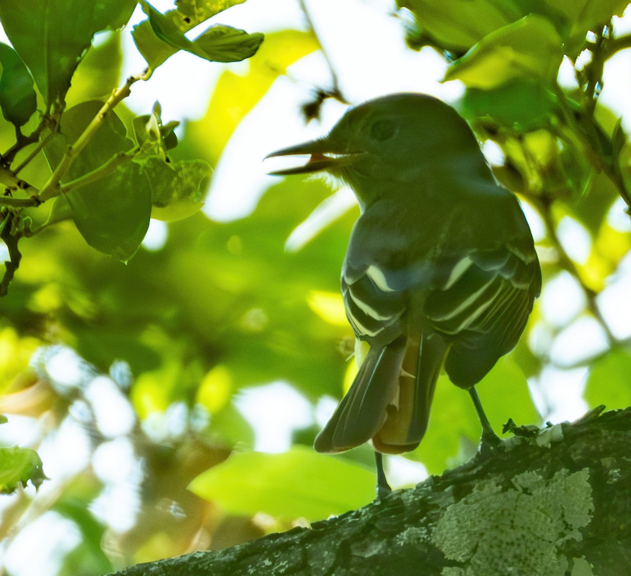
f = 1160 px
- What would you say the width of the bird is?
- Approx. 81 mm
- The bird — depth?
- Approx. 477 mm
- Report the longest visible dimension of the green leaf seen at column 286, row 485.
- Approx. 74 mm
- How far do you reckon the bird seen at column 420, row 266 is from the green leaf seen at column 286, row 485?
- Approx. 104 mm
